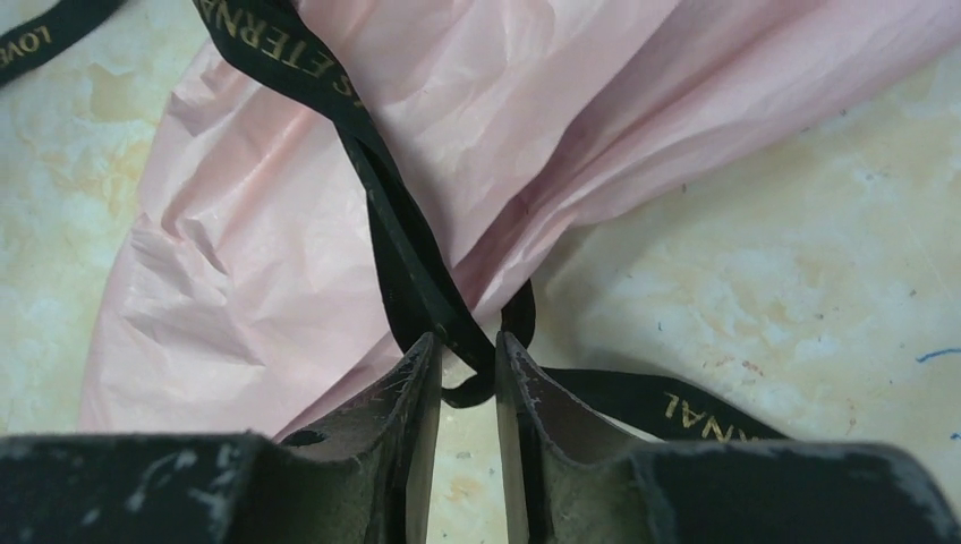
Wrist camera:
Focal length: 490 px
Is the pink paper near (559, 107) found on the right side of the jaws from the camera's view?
yes

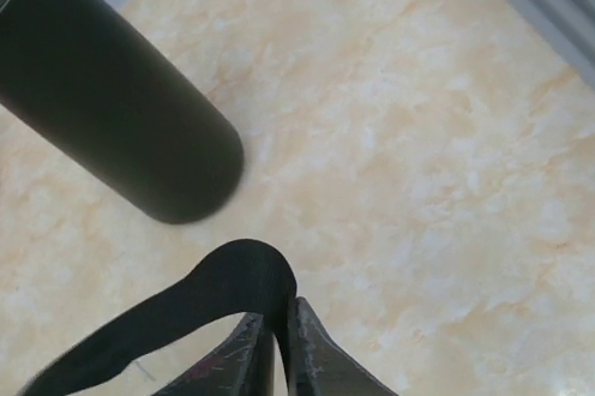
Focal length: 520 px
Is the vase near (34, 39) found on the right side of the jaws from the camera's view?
no

